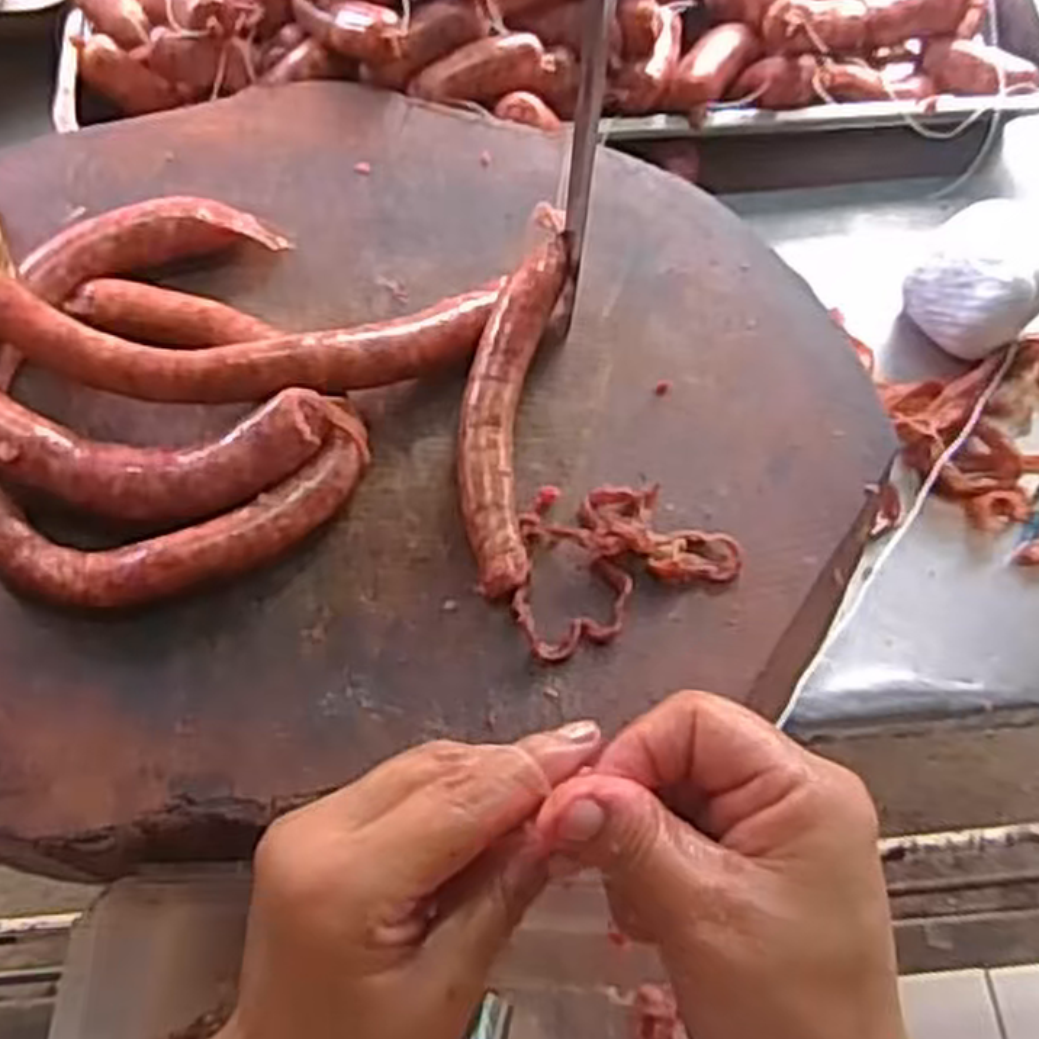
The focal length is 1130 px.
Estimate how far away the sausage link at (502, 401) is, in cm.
48.1
